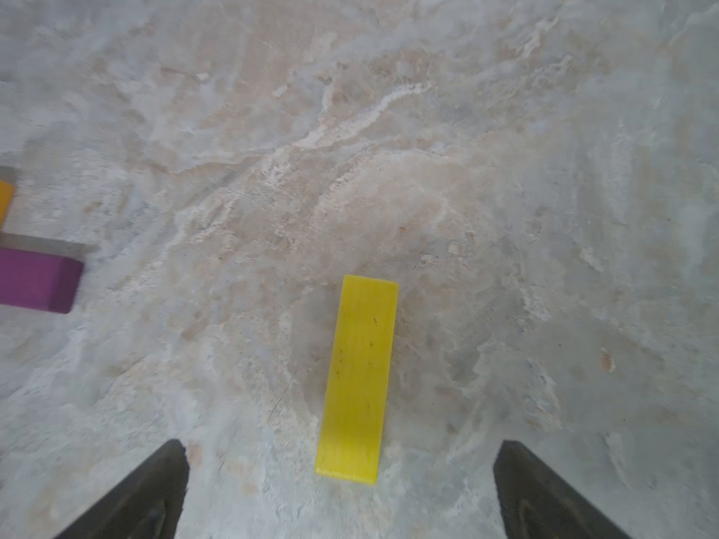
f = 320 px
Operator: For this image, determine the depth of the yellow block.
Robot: 15.4 centimetres
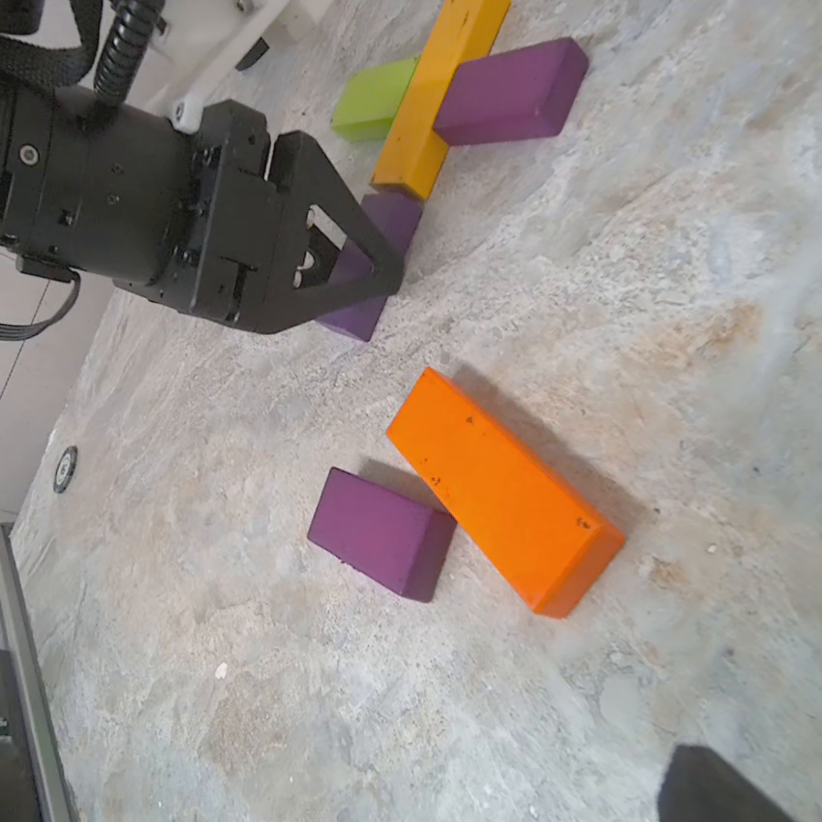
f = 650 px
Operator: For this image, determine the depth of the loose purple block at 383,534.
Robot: 23.1 centimetres
